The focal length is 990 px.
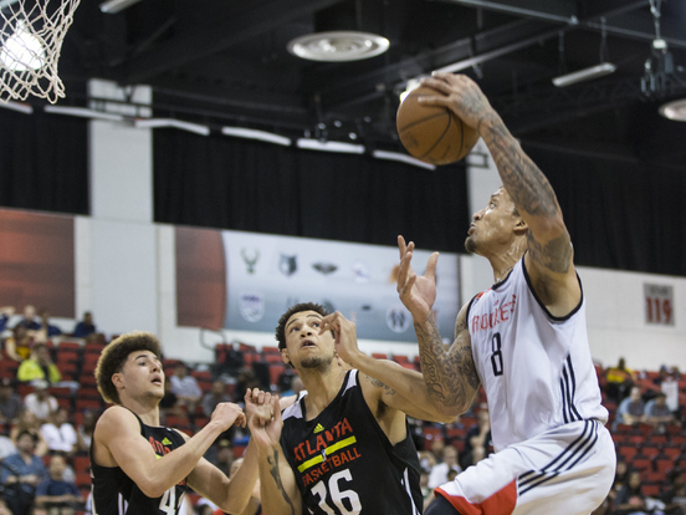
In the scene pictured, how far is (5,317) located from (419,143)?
45.9 ft

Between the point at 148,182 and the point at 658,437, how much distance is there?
10943 millimetres

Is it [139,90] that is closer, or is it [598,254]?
[139,90]

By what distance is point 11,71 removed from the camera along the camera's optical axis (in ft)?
20.0

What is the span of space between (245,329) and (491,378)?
16.3m

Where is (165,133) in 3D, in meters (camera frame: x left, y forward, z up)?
(3.51, 19.62, 2.45)

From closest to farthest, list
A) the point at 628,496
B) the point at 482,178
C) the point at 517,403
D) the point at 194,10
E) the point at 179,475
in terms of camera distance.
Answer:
1. the point at 517,403
2. the point at 179,475
3. the point at 628,496
4. the point at 194,10
5. the point at 482,178

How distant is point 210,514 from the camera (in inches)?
359

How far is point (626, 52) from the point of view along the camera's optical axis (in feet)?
64.6

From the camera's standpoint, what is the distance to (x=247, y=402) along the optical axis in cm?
440

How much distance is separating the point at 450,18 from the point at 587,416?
15437 mm

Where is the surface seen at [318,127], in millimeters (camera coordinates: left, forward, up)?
(484, 19782, 2594)

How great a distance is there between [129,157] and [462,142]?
16.0 metres

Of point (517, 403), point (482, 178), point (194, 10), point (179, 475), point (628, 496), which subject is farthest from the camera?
point (482, 178)

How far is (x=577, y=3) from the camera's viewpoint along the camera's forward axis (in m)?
15.5

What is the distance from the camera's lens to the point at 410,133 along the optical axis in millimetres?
3674

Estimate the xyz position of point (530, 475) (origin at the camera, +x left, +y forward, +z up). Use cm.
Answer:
(-61, 322, -71)

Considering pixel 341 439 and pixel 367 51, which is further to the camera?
pixel 367 51

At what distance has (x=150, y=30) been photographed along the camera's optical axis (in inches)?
686

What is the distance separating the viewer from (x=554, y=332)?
11.3 ft

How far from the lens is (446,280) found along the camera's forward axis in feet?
73.1

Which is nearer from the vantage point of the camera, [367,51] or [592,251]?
[367,51]

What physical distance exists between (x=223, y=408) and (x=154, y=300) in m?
14.7
